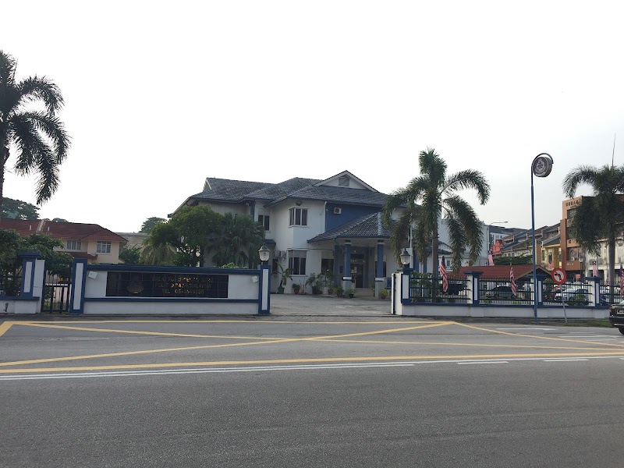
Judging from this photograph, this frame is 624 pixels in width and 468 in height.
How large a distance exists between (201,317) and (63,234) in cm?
4306

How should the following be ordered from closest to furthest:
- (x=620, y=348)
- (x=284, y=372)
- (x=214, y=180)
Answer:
1. (x=284, y=372)
2. (x=620, y=348)
3. (x=214, y=180)

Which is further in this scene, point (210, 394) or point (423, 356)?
point (423, 356)

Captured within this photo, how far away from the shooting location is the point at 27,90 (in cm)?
2219

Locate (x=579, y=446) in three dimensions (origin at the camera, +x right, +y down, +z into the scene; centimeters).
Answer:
(268, 213, 529)

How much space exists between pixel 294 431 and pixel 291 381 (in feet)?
7.42

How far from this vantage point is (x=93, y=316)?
57.9 feet

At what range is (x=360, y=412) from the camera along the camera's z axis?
20.1ft

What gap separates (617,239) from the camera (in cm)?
3266

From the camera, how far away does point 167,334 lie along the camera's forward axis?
1320 centimetres

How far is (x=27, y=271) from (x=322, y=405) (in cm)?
1434

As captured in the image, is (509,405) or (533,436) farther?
(509,405)

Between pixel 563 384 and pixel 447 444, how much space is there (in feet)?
12.9

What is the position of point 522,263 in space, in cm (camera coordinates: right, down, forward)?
(2469, 344, 6191)

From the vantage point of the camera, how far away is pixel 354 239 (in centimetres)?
3612

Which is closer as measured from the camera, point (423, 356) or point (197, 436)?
point (197, 436)

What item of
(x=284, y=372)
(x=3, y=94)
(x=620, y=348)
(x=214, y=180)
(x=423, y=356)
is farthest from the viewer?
(x=214, y=180)

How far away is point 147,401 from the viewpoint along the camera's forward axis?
6.27 m

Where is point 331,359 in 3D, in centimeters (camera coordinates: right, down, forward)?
(37, 233, 980)

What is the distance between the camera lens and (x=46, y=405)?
5.95m

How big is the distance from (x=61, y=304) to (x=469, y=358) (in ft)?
44.4

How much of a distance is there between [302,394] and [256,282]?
13489 millimetres

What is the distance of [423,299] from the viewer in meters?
22.6
